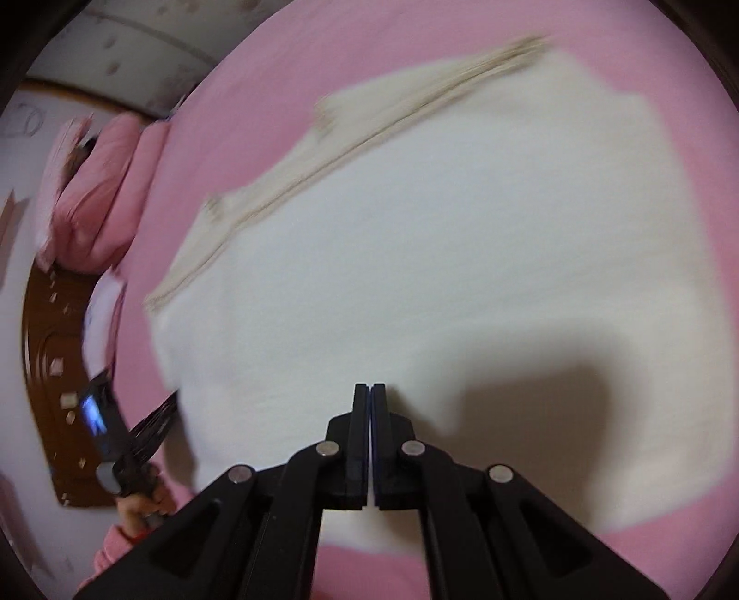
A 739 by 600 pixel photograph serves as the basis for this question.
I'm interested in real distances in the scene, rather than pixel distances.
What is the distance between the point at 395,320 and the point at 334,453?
82 millimetres

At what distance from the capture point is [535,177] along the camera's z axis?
4.45 inches

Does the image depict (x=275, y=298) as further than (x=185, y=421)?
No

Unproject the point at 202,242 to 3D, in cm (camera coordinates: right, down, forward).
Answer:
(-19.2, -8.5, 27.7)

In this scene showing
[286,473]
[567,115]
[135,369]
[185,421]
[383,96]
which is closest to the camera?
[286,473]

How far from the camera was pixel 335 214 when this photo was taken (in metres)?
0.174

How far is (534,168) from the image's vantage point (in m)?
0.113

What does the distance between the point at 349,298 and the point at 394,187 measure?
7.1 cm

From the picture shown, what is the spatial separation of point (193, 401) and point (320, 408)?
18.3cm

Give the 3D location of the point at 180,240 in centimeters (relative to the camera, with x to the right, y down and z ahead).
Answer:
(-31.9, -12.7, 38.8)

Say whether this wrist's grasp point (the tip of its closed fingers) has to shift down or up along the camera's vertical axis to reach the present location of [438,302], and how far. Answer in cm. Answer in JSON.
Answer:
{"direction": "up", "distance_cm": 4.3}

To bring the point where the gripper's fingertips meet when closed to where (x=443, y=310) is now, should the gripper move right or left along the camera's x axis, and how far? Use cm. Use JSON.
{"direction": "right", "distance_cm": 3.4}

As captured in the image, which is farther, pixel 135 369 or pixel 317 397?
pixel 135 369

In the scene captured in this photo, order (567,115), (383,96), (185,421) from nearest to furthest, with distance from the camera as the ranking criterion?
(567,115) → (383,96) → (185,421)

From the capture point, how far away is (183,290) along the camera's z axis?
0.293 metres

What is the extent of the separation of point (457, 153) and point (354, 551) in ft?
0.852

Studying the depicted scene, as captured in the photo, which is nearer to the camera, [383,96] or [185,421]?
[383,96]

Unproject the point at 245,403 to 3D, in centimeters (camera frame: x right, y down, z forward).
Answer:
(-9.1, 6.5, 18.7)

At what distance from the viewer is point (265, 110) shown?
306 mm

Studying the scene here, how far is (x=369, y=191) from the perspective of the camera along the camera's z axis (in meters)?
0.163

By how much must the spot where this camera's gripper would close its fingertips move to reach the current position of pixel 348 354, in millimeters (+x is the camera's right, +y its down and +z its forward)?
(-12, -16, 20)

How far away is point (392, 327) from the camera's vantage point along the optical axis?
0.142m

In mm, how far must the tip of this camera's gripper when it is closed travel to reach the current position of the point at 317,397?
39

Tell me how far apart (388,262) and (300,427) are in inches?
4.25

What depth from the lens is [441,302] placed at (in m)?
0.131

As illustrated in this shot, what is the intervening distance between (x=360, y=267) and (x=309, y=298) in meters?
0.038

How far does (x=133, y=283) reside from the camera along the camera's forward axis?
0.575 metres
